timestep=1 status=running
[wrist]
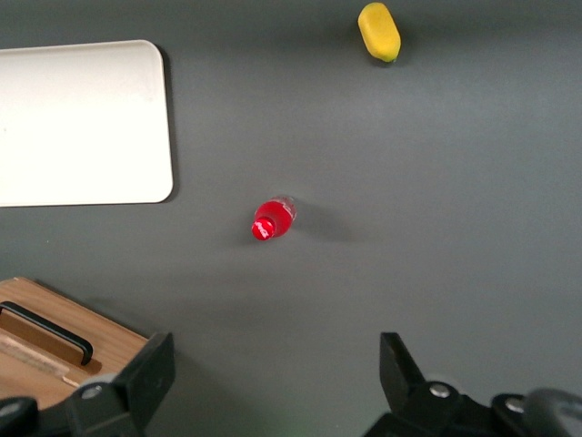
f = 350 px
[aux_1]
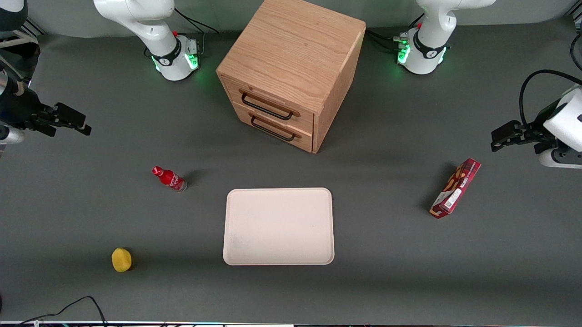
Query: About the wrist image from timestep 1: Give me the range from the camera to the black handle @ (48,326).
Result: approx. 53.7 cm
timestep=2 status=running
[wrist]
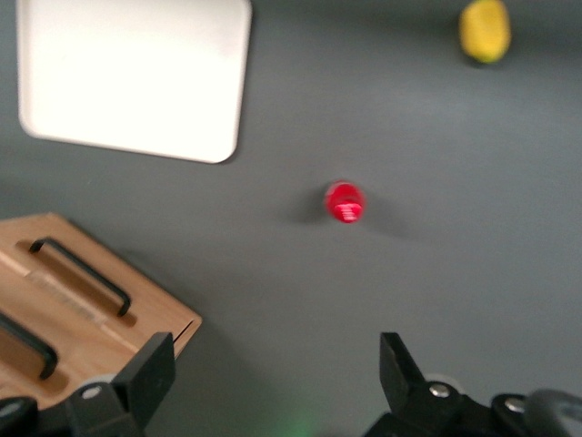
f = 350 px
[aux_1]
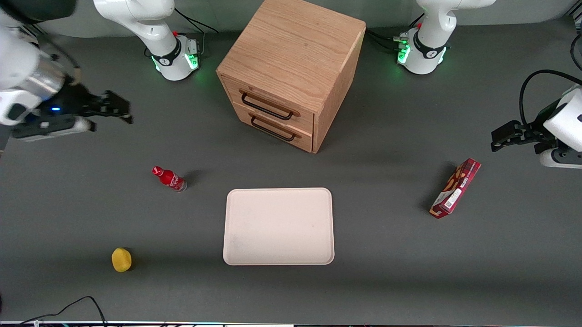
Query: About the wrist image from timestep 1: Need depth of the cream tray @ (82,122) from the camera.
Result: approx. 61.1 cm
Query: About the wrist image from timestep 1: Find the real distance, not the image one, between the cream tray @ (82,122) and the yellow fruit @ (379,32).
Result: approx. 51.9 cm
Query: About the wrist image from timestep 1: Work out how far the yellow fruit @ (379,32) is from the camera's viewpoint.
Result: approx. 51.1 cm
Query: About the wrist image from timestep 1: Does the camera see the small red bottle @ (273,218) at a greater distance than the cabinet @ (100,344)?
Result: no
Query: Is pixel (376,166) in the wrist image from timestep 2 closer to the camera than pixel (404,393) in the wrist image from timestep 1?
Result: no
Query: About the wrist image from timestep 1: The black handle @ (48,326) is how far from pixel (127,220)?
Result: approx. 20.5 cm
